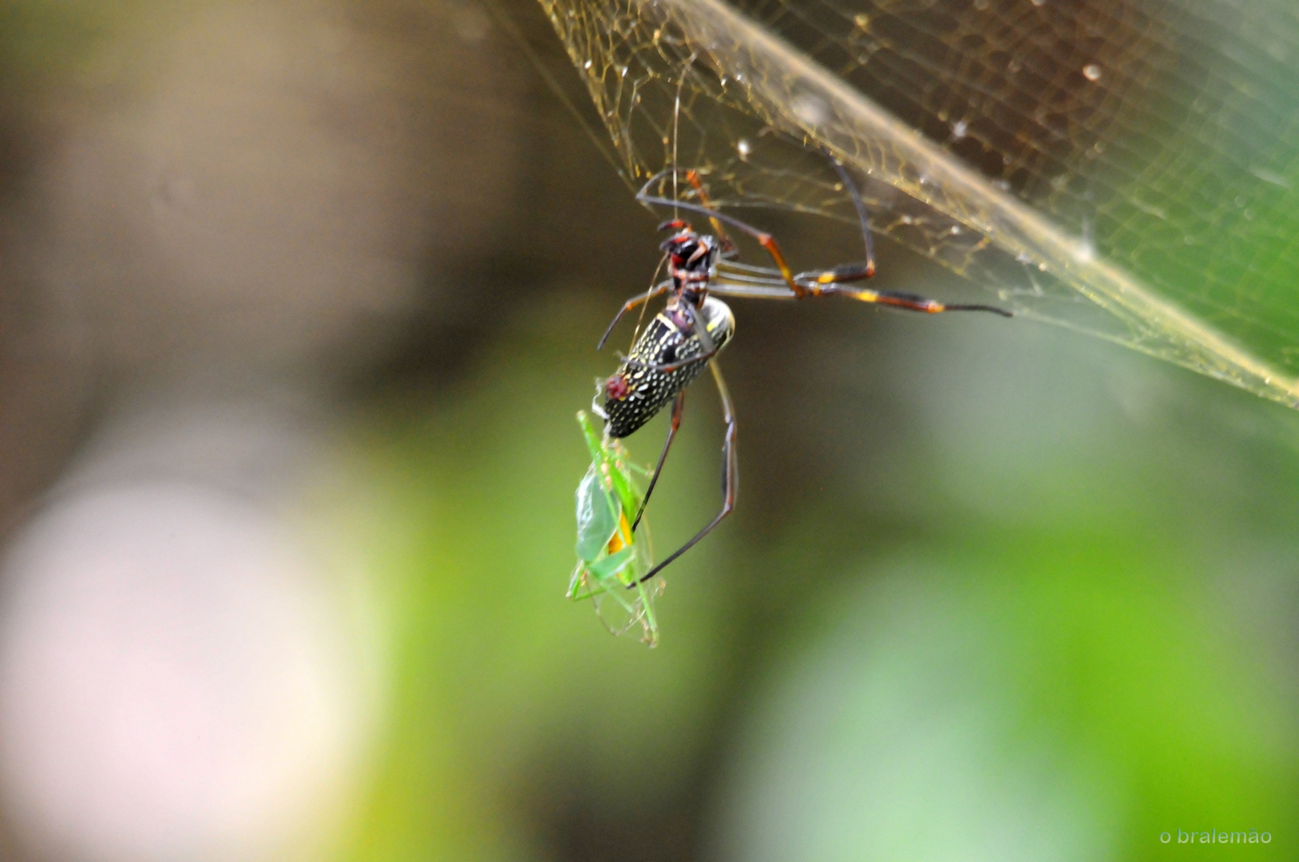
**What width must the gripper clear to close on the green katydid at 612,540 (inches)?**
About 0.4 inches.

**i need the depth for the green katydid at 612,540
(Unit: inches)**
About 4.3 inches.

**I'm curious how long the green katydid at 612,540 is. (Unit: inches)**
About 1.1 inches.

